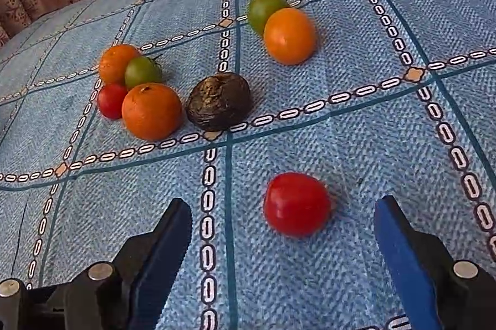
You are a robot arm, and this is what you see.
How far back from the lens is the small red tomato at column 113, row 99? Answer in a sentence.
From the viewpoint of this photo, the small red tomato at column 113, row 99 is 23.0cm away.
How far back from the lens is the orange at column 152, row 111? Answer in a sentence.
From the viewpoint of this photo, the orange at column 152, row 111 is 19.6cm away.
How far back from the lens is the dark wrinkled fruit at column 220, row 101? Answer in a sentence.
From the viewpoint of this photo, the dark wrinkled fruit at column 220, row 101 is 19.4cm away.
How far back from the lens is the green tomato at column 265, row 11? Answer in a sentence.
From the viewpoint of this photo, the green tomato at column 265, row 11 is 24.7cm away.
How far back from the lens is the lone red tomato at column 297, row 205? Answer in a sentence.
From the viewpoint of this photo, the lone red tomato at column 297, row 205 is 13.6cm away.
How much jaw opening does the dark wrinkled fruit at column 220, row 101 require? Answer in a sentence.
The dark wrinkled fruit at column 220, row 101 is approximately 4.1cm in width.
